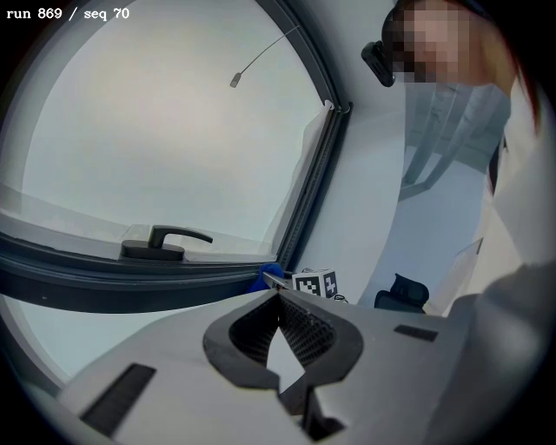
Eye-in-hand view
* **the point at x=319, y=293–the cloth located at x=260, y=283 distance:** 187 millimeters
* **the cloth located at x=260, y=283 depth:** 360 millimeters
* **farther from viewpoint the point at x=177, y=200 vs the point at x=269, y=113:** the point at x=269, y=113
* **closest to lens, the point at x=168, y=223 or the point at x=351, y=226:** the point at x=168, y=223
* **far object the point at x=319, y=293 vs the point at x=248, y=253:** the point at x=248, y=253
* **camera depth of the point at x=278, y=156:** 379 millimeters
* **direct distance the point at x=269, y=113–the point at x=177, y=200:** 320 millimeters
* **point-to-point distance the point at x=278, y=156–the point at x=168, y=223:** 344 millimeters
